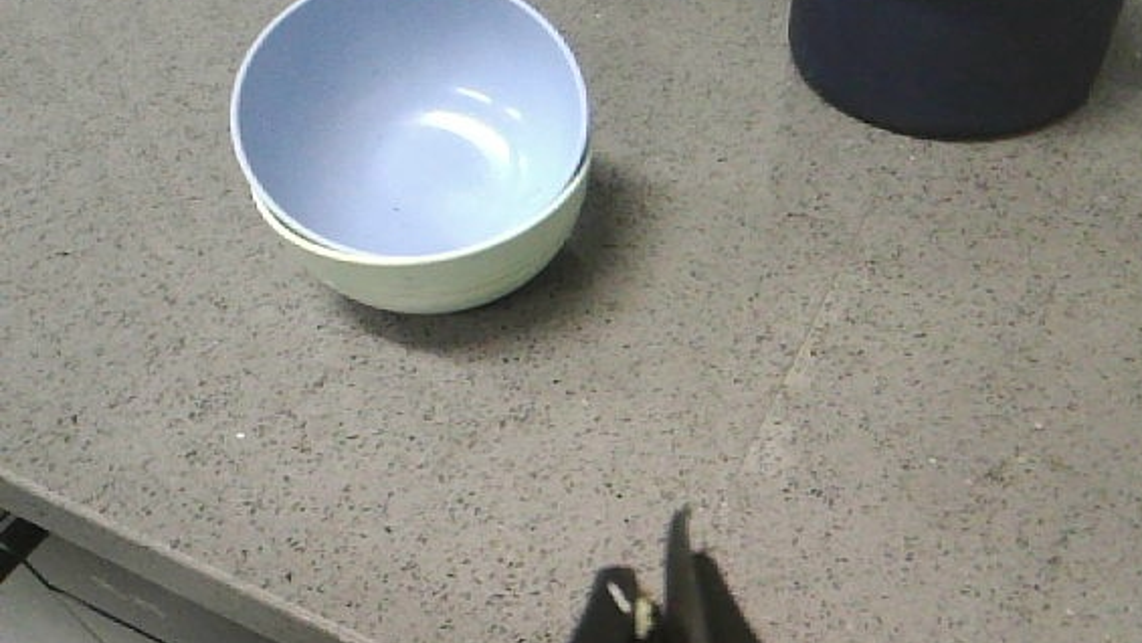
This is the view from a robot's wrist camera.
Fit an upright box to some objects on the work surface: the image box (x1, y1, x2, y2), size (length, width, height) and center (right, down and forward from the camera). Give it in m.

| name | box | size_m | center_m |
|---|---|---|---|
| light green bowl | [253, 154, 590, 313] | [0.119, 0.036, 0.054] | [-0.047, -0.016, 0.391] |

